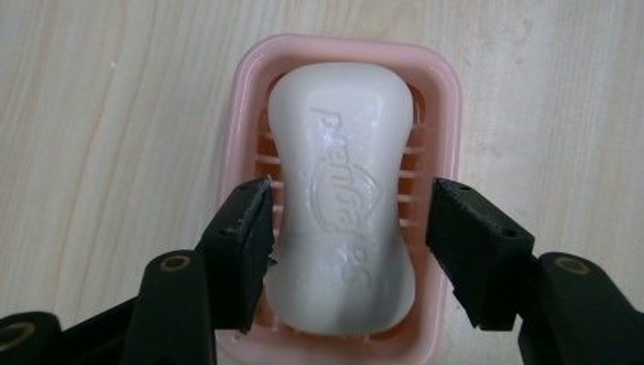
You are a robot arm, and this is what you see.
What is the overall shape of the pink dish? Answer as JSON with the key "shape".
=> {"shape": "rounded rectangle"}
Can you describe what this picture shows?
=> A white bar of soap sits in a pink dish on a light wood-grain surface, with two black gripper fingers on either side of it.
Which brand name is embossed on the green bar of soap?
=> The bar of soap is white, not green, and it is embossed with the name Safeguard.
Which is nearer in depth, the surface at (224, 294) or the surface at (304, 269)? Reply in plain English.
=> The nearer one is the surface at (224, 294).
